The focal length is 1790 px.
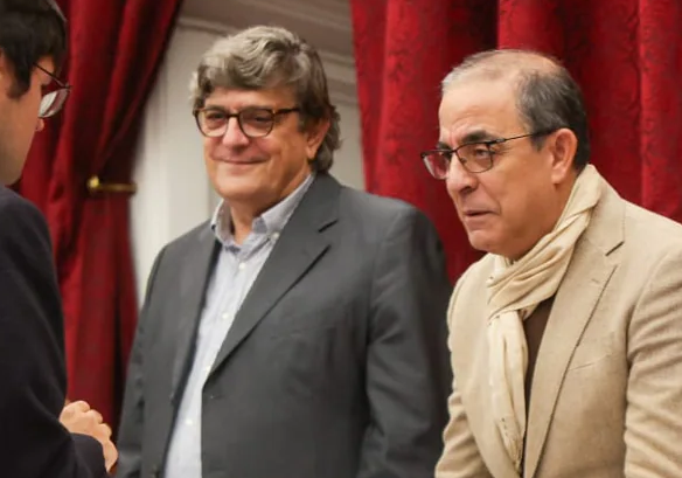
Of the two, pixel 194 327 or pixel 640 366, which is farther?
pixel 194 327

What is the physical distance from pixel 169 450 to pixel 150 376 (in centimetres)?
17

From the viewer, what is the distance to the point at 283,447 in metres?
3.25

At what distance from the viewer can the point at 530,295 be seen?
9.08 feet

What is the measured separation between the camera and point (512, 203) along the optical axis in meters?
2.80

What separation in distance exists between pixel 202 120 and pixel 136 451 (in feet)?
2.19

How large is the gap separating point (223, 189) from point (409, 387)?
1.72 feet

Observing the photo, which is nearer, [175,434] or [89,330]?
[175,434]

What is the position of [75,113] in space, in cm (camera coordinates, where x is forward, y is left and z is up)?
(492, 73, 34)

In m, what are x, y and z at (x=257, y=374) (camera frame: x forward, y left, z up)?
(3.29, 0.15, -0.25)

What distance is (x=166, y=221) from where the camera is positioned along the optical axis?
16.3 ft

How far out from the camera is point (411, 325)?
3226mm

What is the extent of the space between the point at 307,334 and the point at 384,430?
0.24 metres

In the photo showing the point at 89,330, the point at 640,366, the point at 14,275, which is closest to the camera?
the point at 14,275

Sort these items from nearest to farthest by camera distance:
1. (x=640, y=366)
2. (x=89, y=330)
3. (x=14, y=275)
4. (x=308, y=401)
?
(x=14, y=275)
(x=640, y=366)
(x=308, y=401)
(x=89, y=330)

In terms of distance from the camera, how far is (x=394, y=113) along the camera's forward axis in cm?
410

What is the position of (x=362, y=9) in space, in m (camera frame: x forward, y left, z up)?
(4.34, -0.05, 0.55)

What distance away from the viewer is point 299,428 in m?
3.27

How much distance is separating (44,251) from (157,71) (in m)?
3.10

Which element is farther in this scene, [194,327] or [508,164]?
[194,327]

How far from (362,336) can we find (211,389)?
0.99 ft

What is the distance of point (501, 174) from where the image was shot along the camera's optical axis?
280 centimetres

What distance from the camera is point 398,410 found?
317 cm
